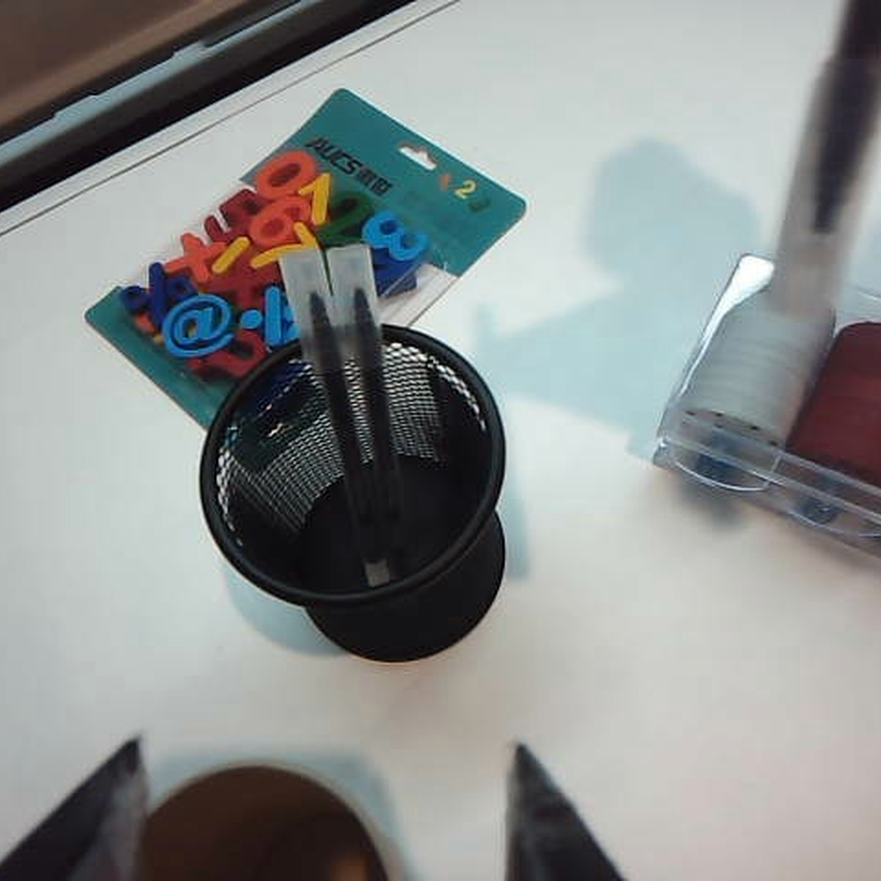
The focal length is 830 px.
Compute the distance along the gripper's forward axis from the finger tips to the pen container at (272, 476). Close to 18.6 centimetres.
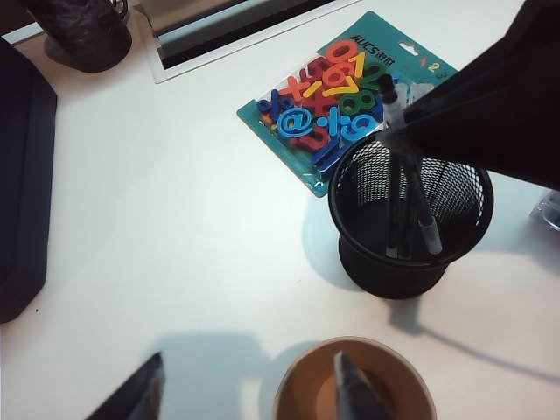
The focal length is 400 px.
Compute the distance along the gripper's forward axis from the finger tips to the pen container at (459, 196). Close to 16.5 centimetres.
